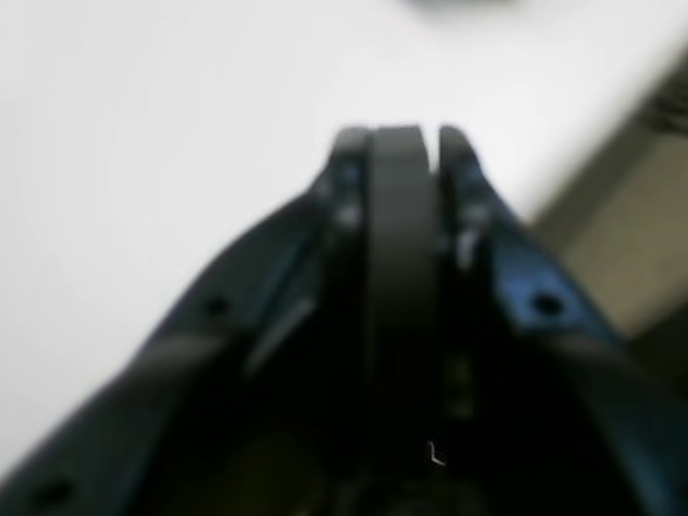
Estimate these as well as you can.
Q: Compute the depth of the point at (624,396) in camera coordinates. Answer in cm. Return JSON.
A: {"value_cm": 7}
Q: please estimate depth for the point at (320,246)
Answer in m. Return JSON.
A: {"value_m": 0.09}
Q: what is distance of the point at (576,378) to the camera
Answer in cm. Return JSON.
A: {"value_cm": 7}
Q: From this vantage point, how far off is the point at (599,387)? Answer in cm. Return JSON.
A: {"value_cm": 7}
